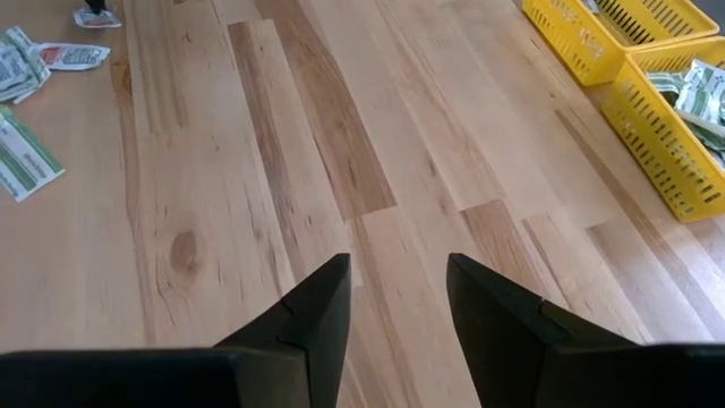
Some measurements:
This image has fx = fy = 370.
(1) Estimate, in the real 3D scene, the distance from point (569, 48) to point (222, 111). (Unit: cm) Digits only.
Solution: 33.2
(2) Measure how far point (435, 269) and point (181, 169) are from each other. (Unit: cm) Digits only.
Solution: 20.3
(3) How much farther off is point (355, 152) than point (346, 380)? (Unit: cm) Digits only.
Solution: 7.7
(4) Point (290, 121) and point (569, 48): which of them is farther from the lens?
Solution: point (569, 48)
